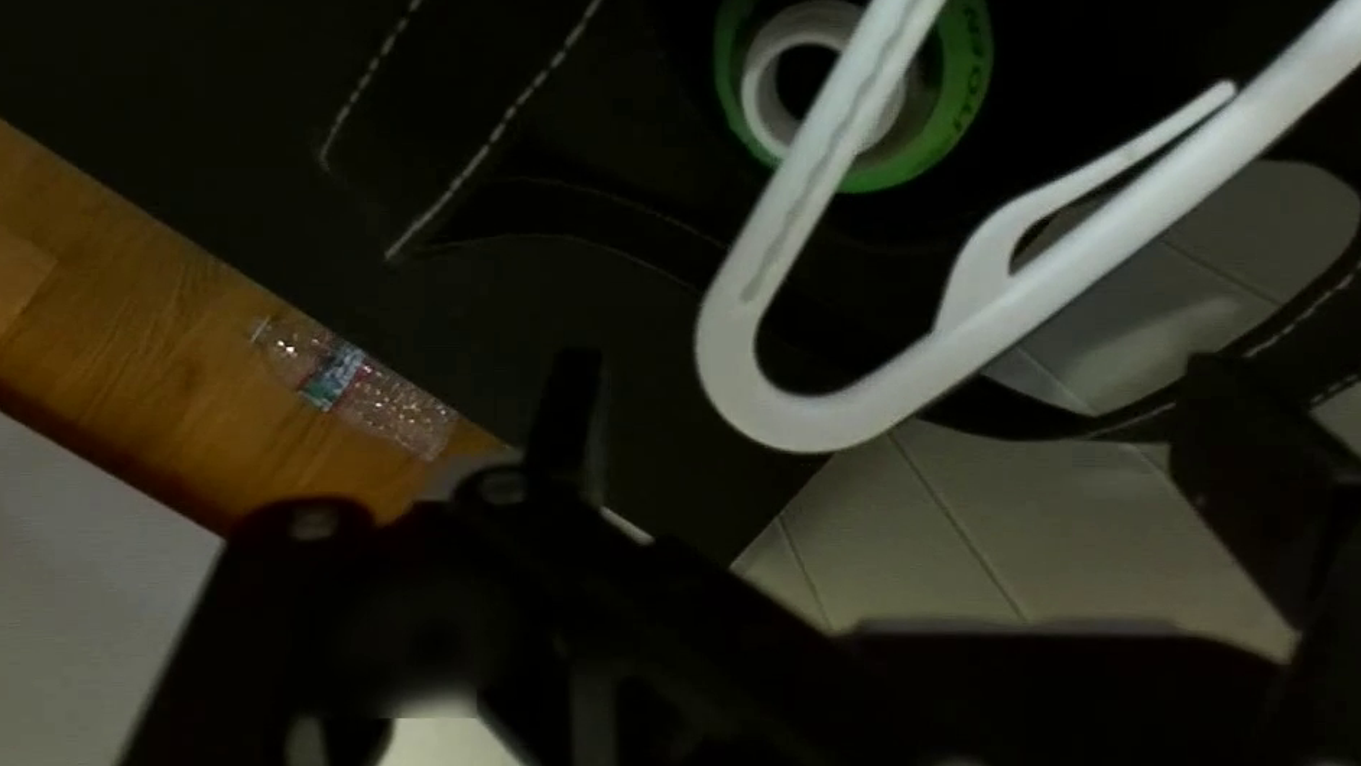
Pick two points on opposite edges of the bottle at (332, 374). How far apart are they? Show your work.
True size ~ 19.8 cm
Edges: (255, 329), (445, 441)
Size in pixels = sqrt((445 - 255)**2 + (441 - 329)**2) = 221 px
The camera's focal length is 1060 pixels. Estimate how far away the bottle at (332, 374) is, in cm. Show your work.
Depth = focal length * true size / size in pixels = 1060 * 19.8 / 221 = 95.0 cm
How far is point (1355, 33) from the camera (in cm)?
19.2
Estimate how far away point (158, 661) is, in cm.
80.3
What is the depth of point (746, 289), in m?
0.18
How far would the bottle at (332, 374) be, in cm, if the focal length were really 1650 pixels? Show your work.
Depth = focal length * true size / size in pixels = 1650 * 19.8 / 221 = 147.8 cm
